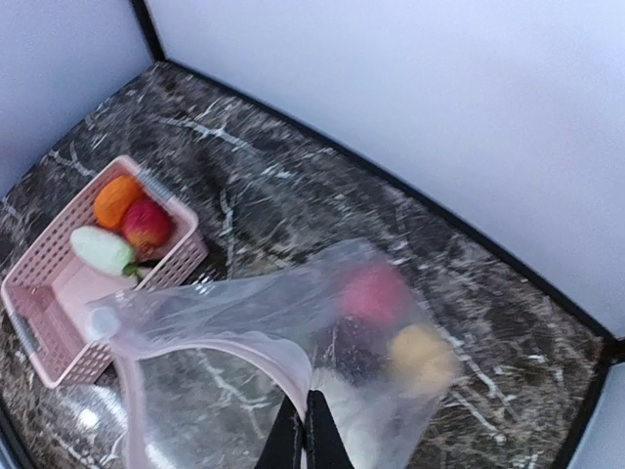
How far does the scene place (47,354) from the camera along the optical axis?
0.351 m

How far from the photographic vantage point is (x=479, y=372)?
1.218 ft

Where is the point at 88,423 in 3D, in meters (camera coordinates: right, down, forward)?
(-0.303, 0.265, 0.352)

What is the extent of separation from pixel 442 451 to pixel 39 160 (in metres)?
0.956

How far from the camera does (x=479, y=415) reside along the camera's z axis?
1.130ft

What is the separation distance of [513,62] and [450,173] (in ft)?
0.636

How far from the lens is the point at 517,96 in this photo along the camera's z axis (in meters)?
0.283

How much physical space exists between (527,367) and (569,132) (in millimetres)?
310

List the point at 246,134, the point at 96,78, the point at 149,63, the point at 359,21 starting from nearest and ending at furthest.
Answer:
the point at 359,21 < the point at 246,134 < the point at 96,78 < the point at 149,63

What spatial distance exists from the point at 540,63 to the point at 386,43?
0.183 meters

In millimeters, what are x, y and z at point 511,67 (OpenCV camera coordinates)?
(211, -170, 265)

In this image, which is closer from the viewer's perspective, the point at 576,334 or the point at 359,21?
the point at 359,21

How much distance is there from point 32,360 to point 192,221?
0.294 metres

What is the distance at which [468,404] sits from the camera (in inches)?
13.93

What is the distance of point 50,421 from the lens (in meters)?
0.348

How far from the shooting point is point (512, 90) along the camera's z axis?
0.929 feet

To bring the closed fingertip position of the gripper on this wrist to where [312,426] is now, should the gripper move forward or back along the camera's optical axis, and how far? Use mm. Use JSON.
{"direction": "back", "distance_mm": 21}

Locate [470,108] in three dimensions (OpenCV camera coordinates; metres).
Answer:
(0.194, -0.147, 0.338)

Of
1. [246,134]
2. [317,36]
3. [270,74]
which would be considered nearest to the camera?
[317,36]

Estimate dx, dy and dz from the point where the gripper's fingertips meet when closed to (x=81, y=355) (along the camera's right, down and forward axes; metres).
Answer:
(-0.266, 0.092, 0.229)

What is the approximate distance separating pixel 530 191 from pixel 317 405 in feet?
1.322

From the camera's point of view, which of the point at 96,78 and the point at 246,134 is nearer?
the point at 246,134

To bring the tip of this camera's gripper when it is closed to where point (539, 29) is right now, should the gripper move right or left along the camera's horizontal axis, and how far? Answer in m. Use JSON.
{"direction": "right", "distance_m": 0.218}

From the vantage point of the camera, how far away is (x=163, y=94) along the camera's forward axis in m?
0.661

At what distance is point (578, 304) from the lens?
1.296 ft

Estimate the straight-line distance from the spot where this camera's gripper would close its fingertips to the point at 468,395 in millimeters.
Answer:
371

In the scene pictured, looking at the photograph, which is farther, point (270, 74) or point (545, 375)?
point (270, 74)
